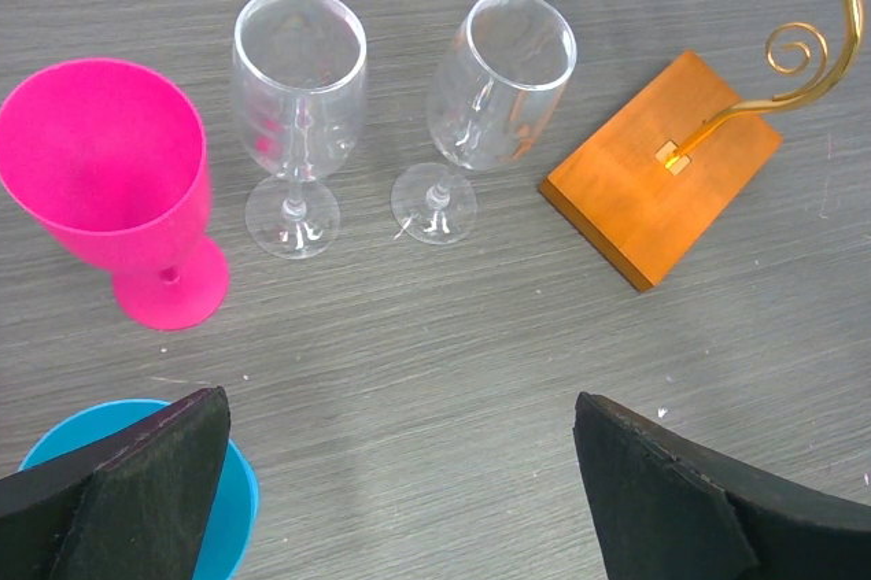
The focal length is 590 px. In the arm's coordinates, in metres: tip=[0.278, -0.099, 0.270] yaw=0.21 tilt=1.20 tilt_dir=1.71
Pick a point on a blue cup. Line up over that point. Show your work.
Blue cup: at (218, 558)
Going straight down, the gripper lands at: (327, 481)
Error right in the image: about -0.062 m
Error up in the image: about -0.046 m
Image right, in the arm's axes = (cos(yaw), sin(yaw)) = (cos(0.21), sin(0.21)) = (0.978, 0.208)
Image up, in the arm's axes = (-sin(yaw), cos(yaw)) = (-0.208, 0.978)
Move = error right * image right + error up * image up = -0.062 * (0.978, 0.208) + (-0.046) * (-0.208, 0.978) = (-0.051, -0.058) m
Goal = tip + move = (0.278, -0.099) + (-0.051, -0.058) = (0.227, -0.157) m
Distance to move = sqrt((-0.051)^2 + (-0.058)^2) = 0.077 m
Already lined up (within 0.02 m)? 0.077 >= 0.02, so no
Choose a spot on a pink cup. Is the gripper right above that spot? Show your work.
Pink cup: at (96, 137)
Going straight down, the gripper lands at: (327, 481)
Error right in the image: about -0.128 m
Error up in the image: about 0.150 m
Image right, in the arm's axes = (cos(yaw), sin(yaw)) = (cos(0.21), sin(0.21)) = (0.978, 0.208)
Image up, in the arm's axes = (-sin(yaw), cos(yaw)) = (-0.208, 0.978)
Move = error right * image right + error up * image up = -0.128 * (0.978, 0.208) + 0.150 * (-0.208, 0.978) = (-0.156, 0.120) m
Goal = tip + move = (0.278, -0.099) + (-0.156, 0.120) = (0.122, 0.021) m
Distance to move = sqrt((-0.156)^2 + 0.120^2) = 0.197 m
Lined up (within 0.02 m)? 0.197 >= 0.02, so no
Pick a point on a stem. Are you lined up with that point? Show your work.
Stem: at (295, 209)
Going straight down, the gripper lands at: (327, 481)
Error right in the image: about -0.033 m
Error up in the image: about 0.188 m
Image right, in the arm's axes = (cos(yaw), sin(yaw)) = (cos(0.21), sin(0.21)) = (0.978, 0.208)
Image up, in the arm's axes = (-sin(yaw), cos(yaw)) = (-0.208, 0.978)
Move = error right * image right + error up * image up = -0.033 * (0.978, 0.208) + 0.188 * (-0.208, 0.978) = (-0.071, 0.177) m
Goal = tip + move = (0.278, -0.099) + (-0.071, 0.177) = (0.207, 0.078) m
Distance to move = sqrt((-0.071)^2 + 0.177^2) = 0.191 m
Lined up (within 0.02 m)? 0.191 >= 0.02, so no
